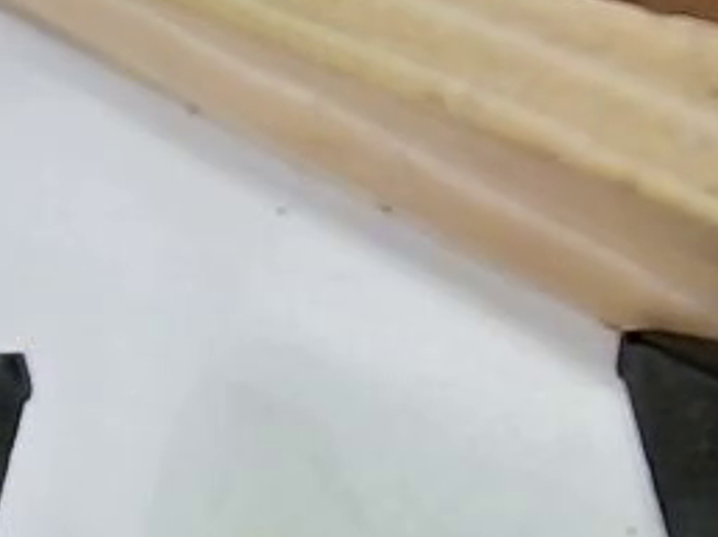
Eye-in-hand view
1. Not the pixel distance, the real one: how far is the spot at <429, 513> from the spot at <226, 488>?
2.8 centimetres.
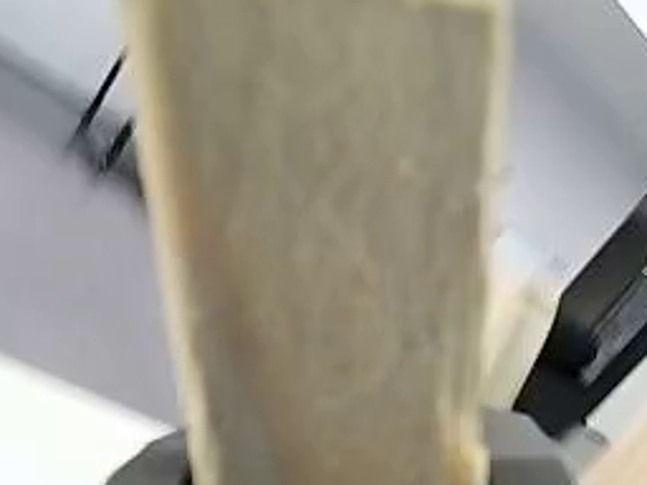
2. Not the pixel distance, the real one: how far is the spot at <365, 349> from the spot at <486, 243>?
1.2 centimetres.
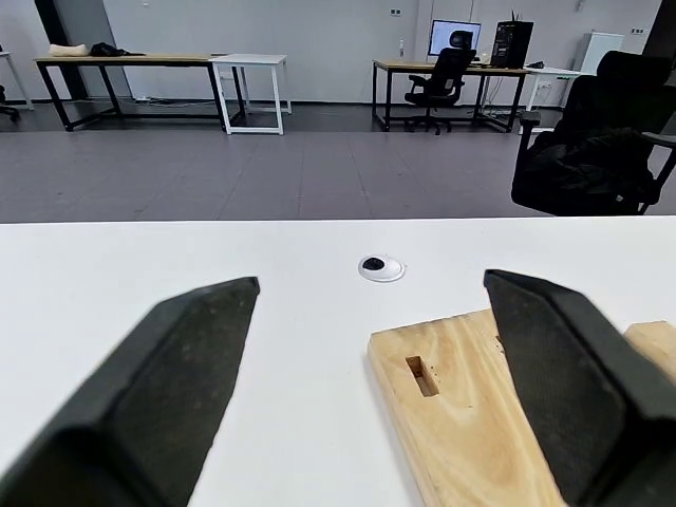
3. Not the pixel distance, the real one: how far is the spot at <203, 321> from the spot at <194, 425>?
2.1 centimetres.
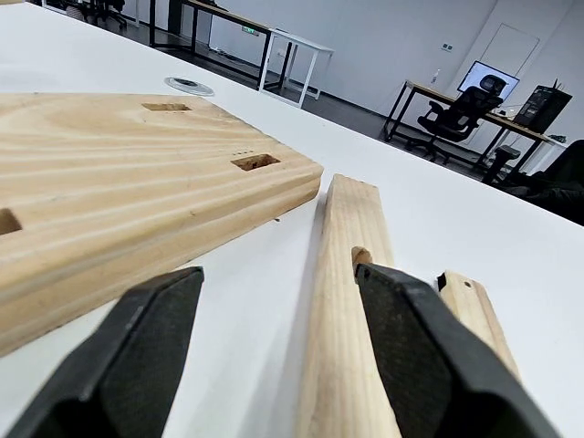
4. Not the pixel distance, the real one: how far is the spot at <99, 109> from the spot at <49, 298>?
15.8 centimetres.
